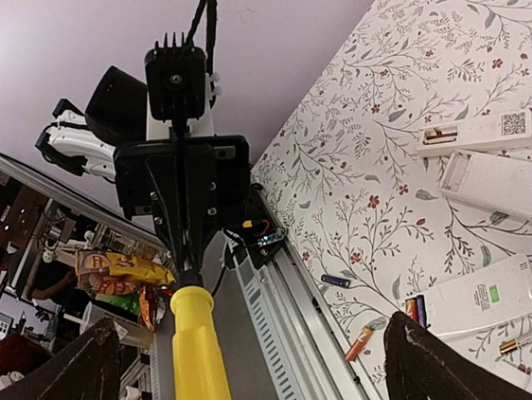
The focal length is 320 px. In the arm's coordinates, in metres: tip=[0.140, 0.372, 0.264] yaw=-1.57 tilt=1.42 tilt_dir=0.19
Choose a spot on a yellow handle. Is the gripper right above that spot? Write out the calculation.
Yellow handle: pixel (198, 347)
Going straight down, the gripper lands at: (481, 368)
Error right in the image ≈ -0.017 m
Error up in the image ≈ -0.001 m
Image right, in the arm's axes = (cos(yaw), sin(yaw)) = (cos(-1.57), sin(-1.57)) = (0.001, -1.000)
Image up, in the arm's axes = (-sin(yaw), cos(yaw)) = (1.000, 0.001)
Move = error right * image right + error up * image up = -0.017 * (0.001, -1.000) + (-0.001) * (1.000, 0.001) = (-0.001, 0.017) m
Goal = tip + move = (0.140, 0.372) + (-0.001, 0.017) = (0.139, 0.389) m
Length of the move = sqrt((-0.001)^2 + 0.017^2) = 0.017 m
Lined up (within 0.02 m)? 0.017 < 0.02, so yes
